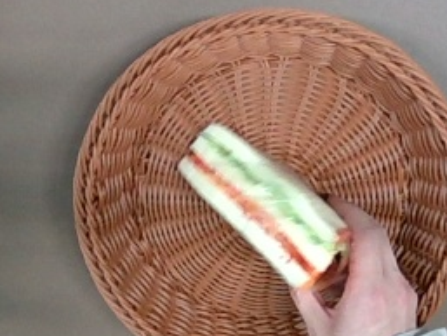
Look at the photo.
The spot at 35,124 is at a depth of 547 mm.
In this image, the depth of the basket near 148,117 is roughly 521 mm.
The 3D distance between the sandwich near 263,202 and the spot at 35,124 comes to 207 mm.
